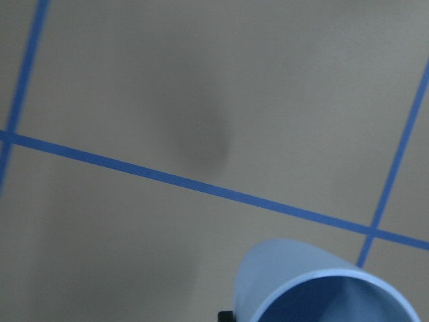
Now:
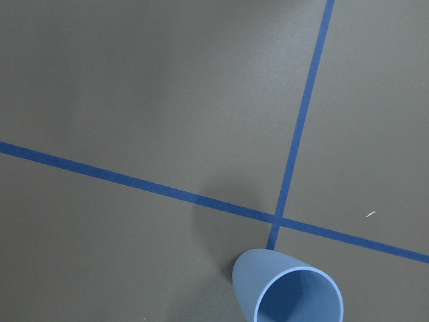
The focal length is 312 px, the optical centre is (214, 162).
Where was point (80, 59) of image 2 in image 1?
[189, 76]
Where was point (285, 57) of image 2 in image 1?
[396, 63]
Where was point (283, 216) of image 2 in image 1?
[379, 228]
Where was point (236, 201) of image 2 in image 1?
[334, 214]
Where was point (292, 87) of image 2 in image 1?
[401, 96]
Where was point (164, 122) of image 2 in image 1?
[269, 138]
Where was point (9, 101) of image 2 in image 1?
[125, 122]
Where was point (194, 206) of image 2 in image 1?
[294, 219]
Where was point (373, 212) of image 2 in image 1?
out of view
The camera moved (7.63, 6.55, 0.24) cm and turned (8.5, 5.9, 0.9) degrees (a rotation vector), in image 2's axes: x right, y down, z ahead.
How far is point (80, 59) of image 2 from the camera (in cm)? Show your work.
Match in image 1: (189, 76)
Lens distortion: small
Corrected for the turn = (189, 76) rotated by (-8.5, -5.9, -0.9) degrees = (156, 124)
Shift in x = 156 - 80 = 76 px
Pixels from centre = 156 - 214 = -58 px
Depth = (focal length · move right - pixels from centre · move ahead) / shift = (312 · 7.63 - (-58) · 0.24) / 76 = (2380.56 - (-13.92)) / 76 = 2394.48 / 76 = 31.5 cm
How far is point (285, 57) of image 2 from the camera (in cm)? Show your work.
Match in image 1: (396, 63)
Lens distortion: small
Corrected for the turn = (396, 63) rotated by (-8.5, -5.9, -0.9) degrees = (349, 113)
Shift in x = 349 - 285 = 64 px
Pixels from centre = 349 - 214 = 135 px
Depth = (focal length · move right - pixels from centre · move ahead) / shift = (312 · 7.63 - 135 · 0.24) / 64 = (2380.56 - 32.4) / 64 = 2348.16 / 64 = 36.7 cm
